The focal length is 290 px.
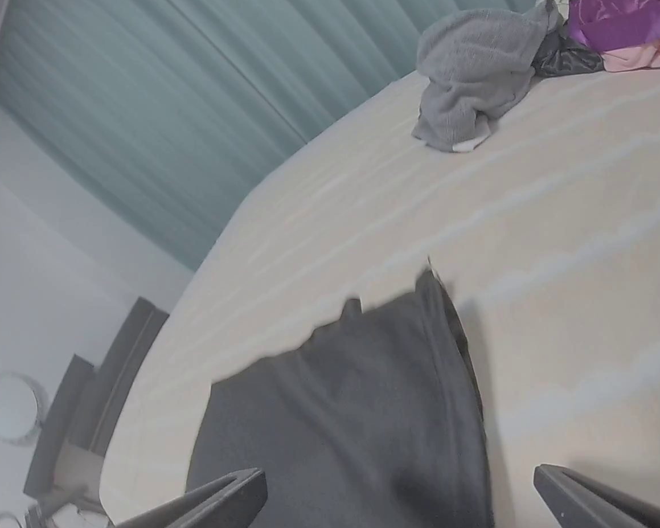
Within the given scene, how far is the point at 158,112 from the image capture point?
1650 mm

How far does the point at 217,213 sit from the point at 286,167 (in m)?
1.053

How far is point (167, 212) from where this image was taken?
7.248 ft

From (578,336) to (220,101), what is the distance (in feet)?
6.127

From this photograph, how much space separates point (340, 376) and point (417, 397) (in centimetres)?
6.0

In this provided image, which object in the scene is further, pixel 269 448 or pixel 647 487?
pixel 269 448

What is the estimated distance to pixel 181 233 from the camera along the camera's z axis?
2.338 meters

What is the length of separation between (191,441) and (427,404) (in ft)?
1.070

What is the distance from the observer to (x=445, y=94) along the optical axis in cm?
28.6

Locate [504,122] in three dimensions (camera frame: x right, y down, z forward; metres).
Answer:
(0.185, -0.168, 0.287)

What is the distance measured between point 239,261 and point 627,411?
68.8 centimetres

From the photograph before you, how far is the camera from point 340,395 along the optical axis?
0.173 meters

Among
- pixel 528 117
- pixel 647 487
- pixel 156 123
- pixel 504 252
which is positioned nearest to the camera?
pixel 647 487

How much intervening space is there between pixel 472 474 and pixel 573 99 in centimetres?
36.0

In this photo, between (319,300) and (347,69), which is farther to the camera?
(347,69)

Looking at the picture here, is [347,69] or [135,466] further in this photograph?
[347,69]

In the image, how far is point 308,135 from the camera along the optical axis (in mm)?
1598

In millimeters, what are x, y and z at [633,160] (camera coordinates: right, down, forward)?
(200, -86, 137)

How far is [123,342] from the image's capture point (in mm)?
2025

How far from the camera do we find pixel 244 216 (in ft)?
3.695

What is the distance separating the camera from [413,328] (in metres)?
0.165

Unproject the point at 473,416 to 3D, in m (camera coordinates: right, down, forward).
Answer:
(0.064, 0.068, 0.111)

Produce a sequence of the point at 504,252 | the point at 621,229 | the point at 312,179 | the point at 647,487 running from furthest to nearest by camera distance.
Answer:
the point at 312,179 → the point at 504,252 → the point at 621,229 → the point at 647,487
